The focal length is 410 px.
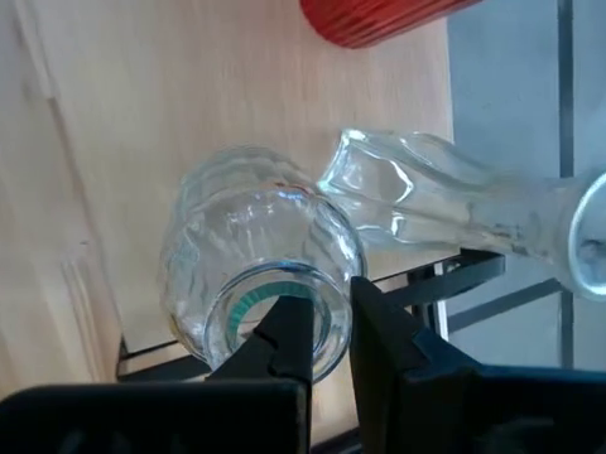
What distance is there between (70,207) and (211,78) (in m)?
0.187

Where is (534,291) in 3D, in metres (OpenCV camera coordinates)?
(0.990, 0.279, 1.781)

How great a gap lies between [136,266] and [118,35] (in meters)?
0.101

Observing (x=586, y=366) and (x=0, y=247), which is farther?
(x=586, y=366)

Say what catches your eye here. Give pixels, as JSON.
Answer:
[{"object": "squat clear vase", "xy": [254, 273]}, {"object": "slim clear vase", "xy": [482, 221]}]

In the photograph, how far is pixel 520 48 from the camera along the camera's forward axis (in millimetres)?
1496

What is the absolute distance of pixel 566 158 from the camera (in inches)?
66.90

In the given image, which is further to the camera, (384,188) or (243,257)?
(384,188)

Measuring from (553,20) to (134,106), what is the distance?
1.818 m

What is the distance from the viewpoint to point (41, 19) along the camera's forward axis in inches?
6.18

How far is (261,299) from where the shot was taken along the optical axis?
0.098 metres

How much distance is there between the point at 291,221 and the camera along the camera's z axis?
4.53 inches

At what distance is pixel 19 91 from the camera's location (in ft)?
0.908

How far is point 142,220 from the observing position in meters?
0.185

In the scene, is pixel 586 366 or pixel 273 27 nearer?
pixel 273 27

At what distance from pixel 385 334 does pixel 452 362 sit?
13 millimetres

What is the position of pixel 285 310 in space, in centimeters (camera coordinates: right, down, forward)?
(-0.4, 1.7, 8.5)

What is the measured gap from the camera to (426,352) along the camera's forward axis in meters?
0.068
